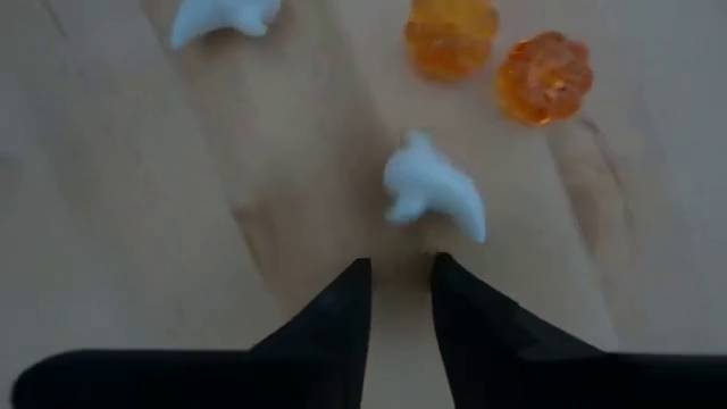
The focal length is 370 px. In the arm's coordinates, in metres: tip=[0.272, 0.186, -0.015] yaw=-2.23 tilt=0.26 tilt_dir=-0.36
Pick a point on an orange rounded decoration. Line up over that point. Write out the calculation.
Orange rounded decoration: pixel (543, 74)
Spot straight below the gripper: (401, 269)
Error right in the picture ≈ 0.035 m
Error up in the picture ≈ 0.053 m
Picture right, in the arm's axes = (cos(yaw), sin(yaw)) = (cos(-2.23), sin(-2.23)) = (-0.612, -0.790)
Picture up, in the arm's axes = (-sin(yaw), cos(yaw)) = (0.790, -0.612)
Move = error right × picture right + error up × picture up = 0.035 × (-0.612, -0.790) + 0.053 × (0.790, -0.612) = (0.020, -0.060) m
New position = tip + move = (0.272, 0.186) + (0.020, -0.060) = (0.292, 0.126) m
Length of the move = √(0.020² + (-0.060)²) = 0.063 m
Lined up to begin with (within 0.02 m)? 0.063 ≥ 0.02, so no
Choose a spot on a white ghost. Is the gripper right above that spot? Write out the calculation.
White ghost: pixel (427, 186)
Spot straight below the gripper: (401, 269)
Error right in the picture ≈ 0.006 m
Error up in the picture ≈ 0.025 m
Picture right, in the arm's axes = (cos(yaw), sin(yaw)) = (cos(-2.23), sin(-2.23)) = (-0.612, -0.790)
Picture up, in the arm's axes = (-sin(yaw), cos(yaw)) = (0.790, -0.612)
Move = error right × picture right + error up × picture up = 0.006 × (-0.612, -0.790) + 0.025 × (0.790, -0.612) = (0.016, -0.020) m
New position = tip + move = (0.272, 0.186) + (0.016, -0.020) = (0.288, 0.166) m
Length of the move = √(0.016² + (-0.020)²) = 0.026 m
Lined up (within 0.02 m)? 0.026 ≥ 0.02, so no
